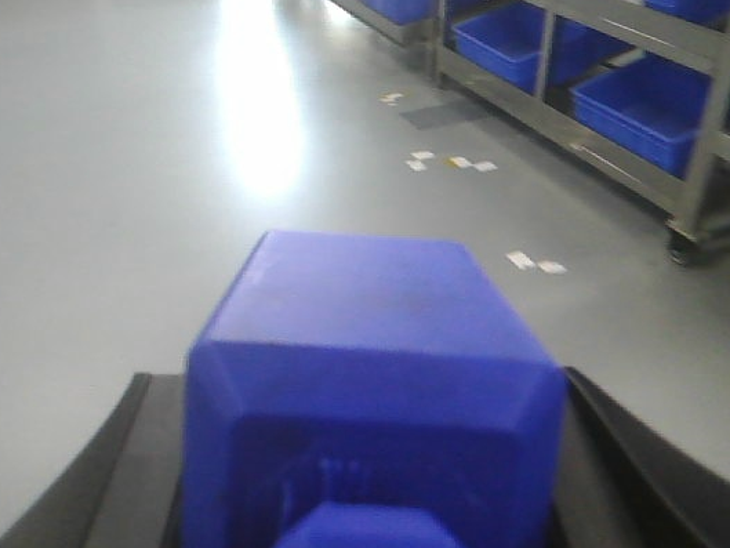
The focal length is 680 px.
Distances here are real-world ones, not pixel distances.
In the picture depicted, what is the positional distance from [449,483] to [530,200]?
2.044m

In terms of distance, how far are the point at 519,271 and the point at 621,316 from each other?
27.7 centimetres

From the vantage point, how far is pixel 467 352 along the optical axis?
0.082 metres

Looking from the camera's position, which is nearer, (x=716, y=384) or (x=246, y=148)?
(x=716, y=384)

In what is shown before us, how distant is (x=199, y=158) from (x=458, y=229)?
0.947 metres

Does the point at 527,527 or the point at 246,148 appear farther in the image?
the point at 246,148

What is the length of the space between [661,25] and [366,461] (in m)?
1.988

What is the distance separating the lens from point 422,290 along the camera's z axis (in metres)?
0.100

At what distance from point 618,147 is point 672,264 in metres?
0.422

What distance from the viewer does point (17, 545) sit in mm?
77

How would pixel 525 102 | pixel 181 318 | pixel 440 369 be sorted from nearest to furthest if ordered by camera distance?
pixel 440 369 < pixel 181 318 < pixel 525 102

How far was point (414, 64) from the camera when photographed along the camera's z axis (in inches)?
118.08

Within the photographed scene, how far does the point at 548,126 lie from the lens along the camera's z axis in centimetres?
225.1

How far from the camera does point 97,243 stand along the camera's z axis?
1884 mm

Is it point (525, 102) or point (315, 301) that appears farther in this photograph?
point (525, 102)

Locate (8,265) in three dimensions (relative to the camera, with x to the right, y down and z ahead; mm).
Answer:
(-934, -23, 1797)

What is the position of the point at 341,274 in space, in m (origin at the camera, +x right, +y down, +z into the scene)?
(-0.004, 0.000, 0.104)

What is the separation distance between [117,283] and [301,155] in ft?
2.744

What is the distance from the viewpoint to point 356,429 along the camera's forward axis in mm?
75

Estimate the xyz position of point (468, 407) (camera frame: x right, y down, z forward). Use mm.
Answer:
(11, 15, 77)

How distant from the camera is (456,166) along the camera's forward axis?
224.8cm

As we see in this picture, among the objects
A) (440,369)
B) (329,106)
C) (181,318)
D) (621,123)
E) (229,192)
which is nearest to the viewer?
(440,369)

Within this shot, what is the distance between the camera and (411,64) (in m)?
3.001
